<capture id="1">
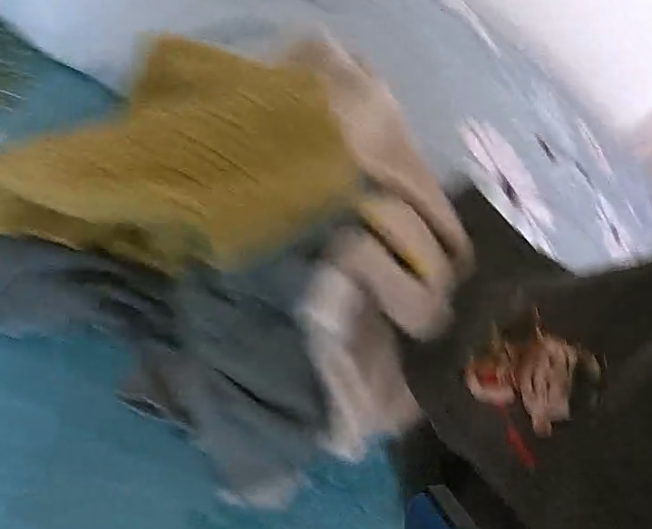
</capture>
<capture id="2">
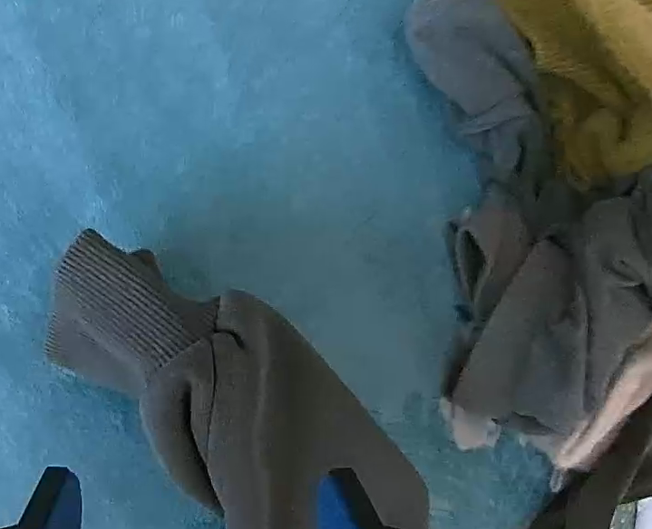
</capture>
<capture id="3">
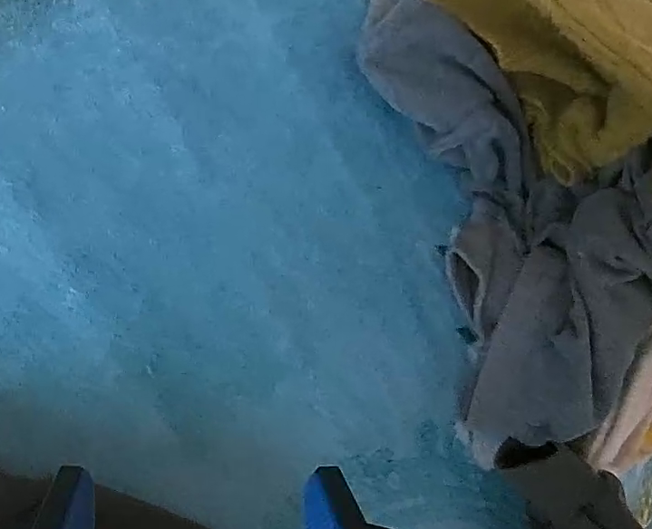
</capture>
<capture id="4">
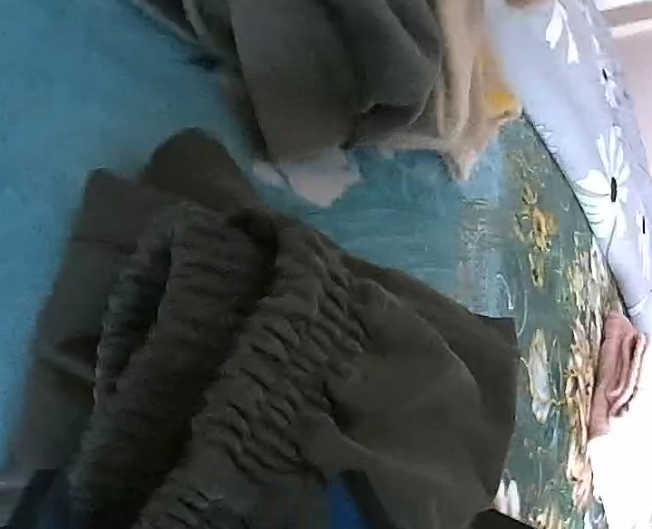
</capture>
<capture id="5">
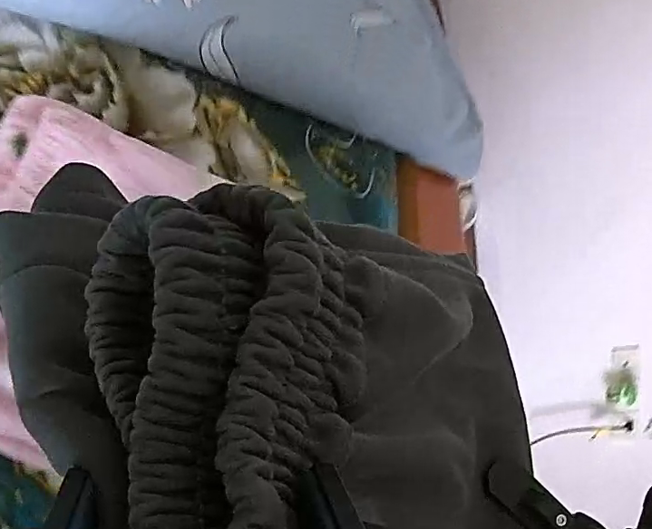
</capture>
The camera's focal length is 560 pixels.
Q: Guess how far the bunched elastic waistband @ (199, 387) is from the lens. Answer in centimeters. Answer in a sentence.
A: The depth is 11.4 cm.
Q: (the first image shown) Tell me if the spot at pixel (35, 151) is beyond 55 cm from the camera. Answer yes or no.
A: No.
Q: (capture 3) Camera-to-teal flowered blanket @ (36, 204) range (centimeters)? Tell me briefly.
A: Maybe 20.1 cm.
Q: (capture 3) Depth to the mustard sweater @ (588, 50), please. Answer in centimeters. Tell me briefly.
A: 23.1 cm, roughly.
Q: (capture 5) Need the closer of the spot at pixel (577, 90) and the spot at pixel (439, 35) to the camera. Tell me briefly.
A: The spot at pixel (439, 35), I think.
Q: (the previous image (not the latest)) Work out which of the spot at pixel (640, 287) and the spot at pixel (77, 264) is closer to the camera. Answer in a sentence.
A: The spot at pixel (77, 264) is closer to the camera.
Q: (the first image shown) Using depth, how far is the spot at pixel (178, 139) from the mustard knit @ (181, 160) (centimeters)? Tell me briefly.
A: Approximately 1.6 cm.
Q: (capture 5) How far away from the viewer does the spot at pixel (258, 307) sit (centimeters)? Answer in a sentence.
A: The camera is 12.5 cm from the spot at pixel (258, 307).
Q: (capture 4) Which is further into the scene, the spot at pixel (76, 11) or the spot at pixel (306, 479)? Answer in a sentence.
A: The spot at pixel (76, 11) is farther.
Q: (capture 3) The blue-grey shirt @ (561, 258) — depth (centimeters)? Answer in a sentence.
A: That's 30.8 cm.
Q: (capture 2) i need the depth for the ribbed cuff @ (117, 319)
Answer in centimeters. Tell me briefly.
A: Approximately 16.8 cm.
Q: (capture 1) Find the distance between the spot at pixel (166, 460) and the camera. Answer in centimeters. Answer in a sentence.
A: The depth is 36.0 cm.
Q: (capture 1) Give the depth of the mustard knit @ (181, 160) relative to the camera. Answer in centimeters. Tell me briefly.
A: 31.4 cm or so.
